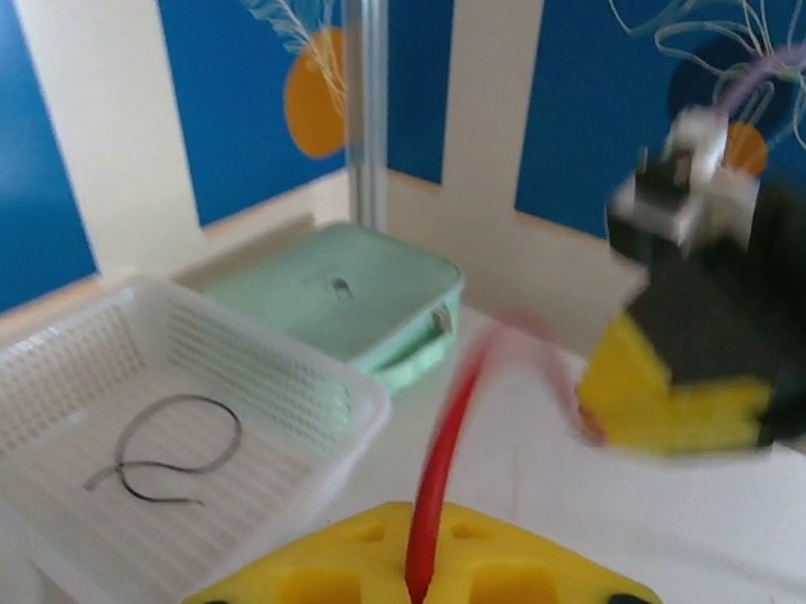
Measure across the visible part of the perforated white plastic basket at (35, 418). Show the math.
Real size: about 25.6 cm
Edge pixels: (17, 528), (289, 338)
Size in the image = sqrt((289 - 17)^2 + (528 - 338)^2) = 332 px
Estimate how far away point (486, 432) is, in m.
0.624
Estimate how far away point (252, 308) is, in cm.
63.6
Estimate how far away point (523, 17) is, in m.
0.653
